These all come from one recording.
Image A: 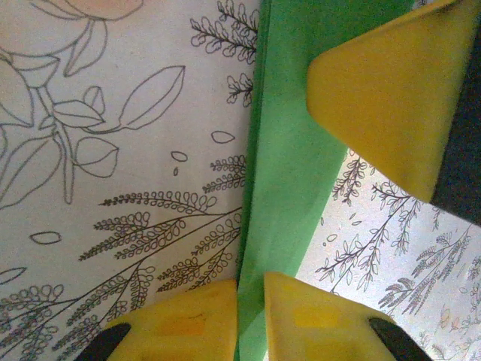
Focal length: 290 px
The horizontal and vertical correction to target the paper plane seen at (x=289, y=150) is twelve millimetres to the right and forty-one millimetres up.
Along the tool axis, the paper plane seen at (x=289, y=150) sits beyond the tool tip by sixteen millimetres.
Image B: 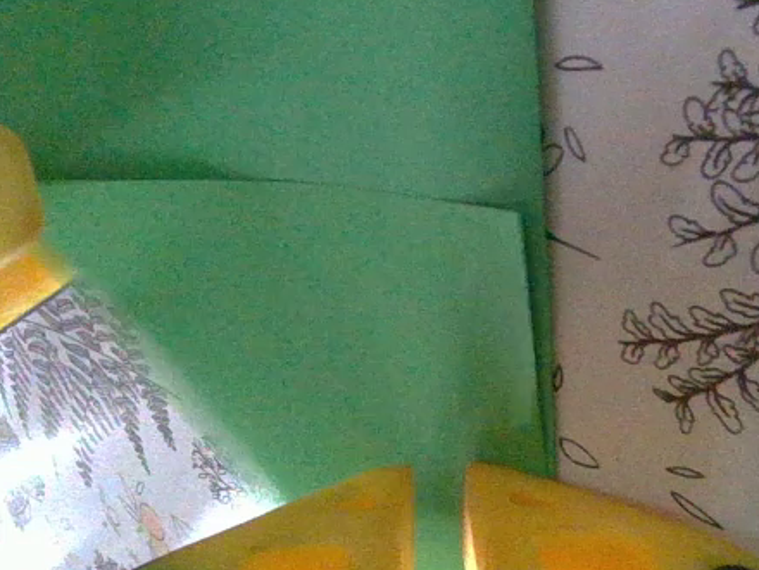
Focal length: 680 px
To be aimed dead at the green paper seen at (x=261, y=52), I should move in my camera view up.
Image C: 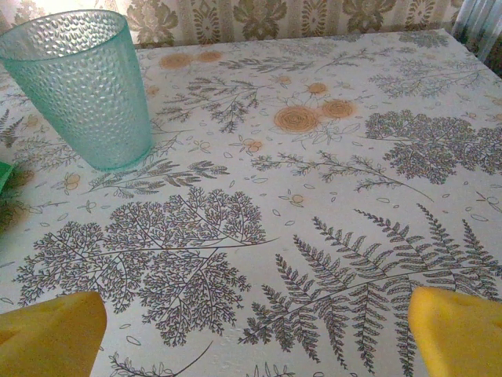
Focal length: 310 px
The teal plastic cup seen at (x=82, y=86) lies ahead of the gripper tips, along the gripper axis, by one hundred twenty-one millimetres.
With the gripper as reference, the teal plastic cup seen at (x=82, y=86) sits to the left.
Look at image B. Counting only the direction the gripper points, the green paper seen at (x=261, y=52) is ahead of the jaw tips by twenty-six millimetres.
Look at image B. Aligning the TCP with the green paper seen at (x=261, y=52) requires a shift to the left.
